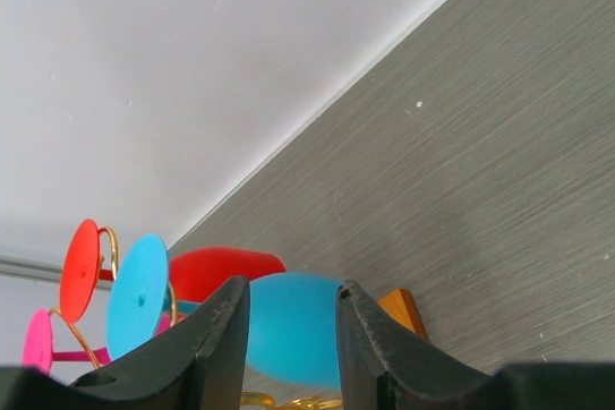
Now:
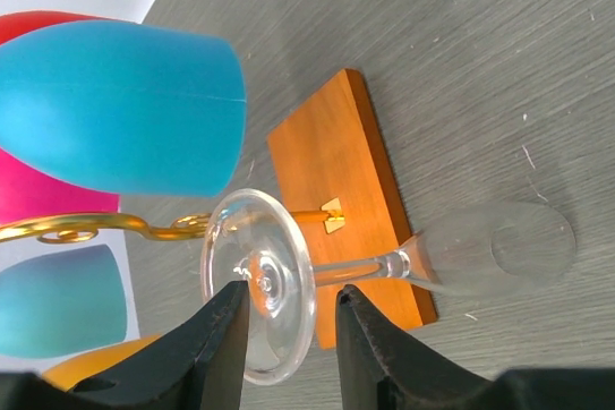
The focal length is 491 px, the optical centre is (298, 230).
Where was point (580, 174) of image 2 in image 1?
hidden
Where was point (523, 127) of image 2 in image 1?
[541, 342]
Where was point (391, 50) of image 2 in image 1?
[433, 278]
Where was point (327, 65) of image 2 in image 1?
[379, 282]
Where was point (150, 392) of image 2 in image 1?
on the gripper
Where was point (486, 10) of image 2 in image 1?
[505, 261]
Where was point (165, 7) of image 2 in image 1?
[224, 218]
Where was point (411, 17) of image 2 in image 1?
[448, 257]
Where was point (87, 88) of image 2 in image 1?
[304, 314]
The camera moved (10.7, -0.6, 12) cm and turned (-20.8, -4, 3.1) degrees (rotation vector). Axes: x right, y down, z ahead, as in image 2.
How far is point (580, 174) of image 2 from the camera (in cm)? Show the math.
Match in image 1: hidden, so can't triangulate
Estimated depth ≈ 27.8 cm
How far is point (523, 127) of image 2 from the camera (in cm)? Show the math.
Match in image 1: (541, 342)
Lens distortion: small
Corrected for the turn = (541, 342) rotated by (20.8, 4, -3.1) degrees = (583, 148)
Disparity in x = 583 − 523 = 60 px
Pixels from centre = 583 − 298 = 285 px
Depth = (focal length × move right − pixels from centre × move ahead) ÷ disparity = (491 × 10.7 − 285 × 12) ÷ 60 = (5253.7 − 3420) ÷ 60 = 1833.7 ÷ 60 = 30.6 cm
